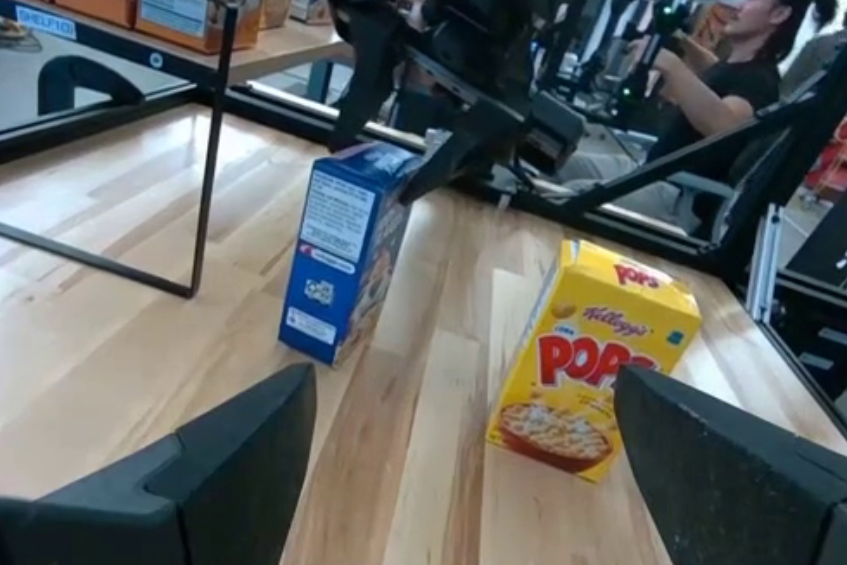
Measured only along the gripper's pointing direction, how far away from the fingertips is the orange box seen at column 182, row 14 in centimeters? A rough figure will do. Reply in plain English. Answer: 24 centimetres along the approach axis.
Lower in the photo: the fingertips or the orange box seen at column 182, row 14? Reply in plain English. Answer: The fingertips are lower in the photo.
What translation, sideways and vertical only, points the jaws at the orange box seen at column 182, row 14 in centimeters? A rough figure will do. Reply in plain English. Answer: The move is 14 centimetres left and 9 centimetres up.
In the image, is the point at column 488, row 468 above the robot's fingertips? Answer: No.
